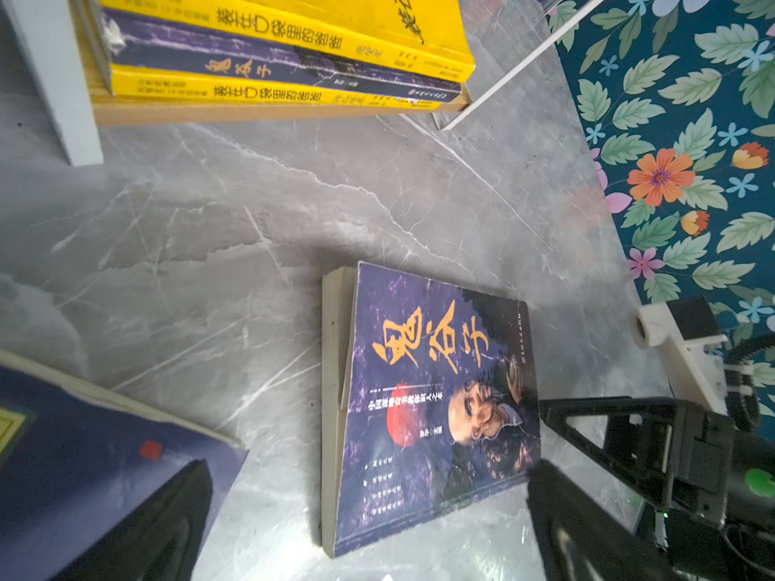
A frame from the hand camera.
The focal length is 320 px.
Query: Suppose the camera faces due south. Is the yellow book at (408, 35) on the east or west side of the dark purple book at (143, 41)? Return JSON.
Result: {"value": "west"}
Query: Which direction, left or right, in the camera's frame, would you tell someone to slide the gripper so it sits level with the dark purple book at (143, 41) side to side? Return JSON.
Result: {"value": "left"}
